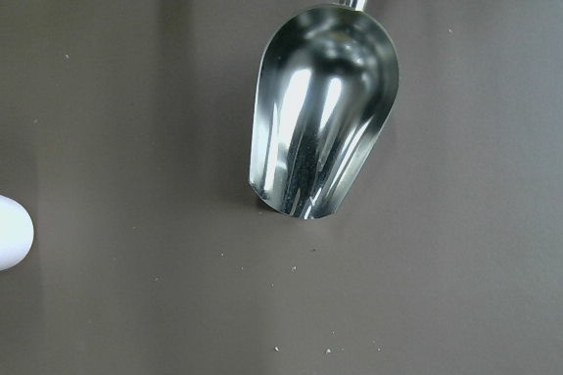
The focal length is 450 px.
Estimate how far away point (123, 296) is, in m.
0.35
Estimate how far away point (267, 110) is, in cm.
31.8
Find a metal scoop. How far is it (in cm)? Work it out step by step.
Pixel: (327, 85)
Opposite edges: (255, 101), (387, 115)
Size in the image = √((387 − 255)² + (115 − 101)²) = 133 px
Physical size ≈ 9.2 cm
Distance from the camera = focal length × physical size ÷ size in the image = 450 × 9.2 ÷ 133 = 31.1 cm
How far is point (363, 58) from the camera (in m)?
0.32
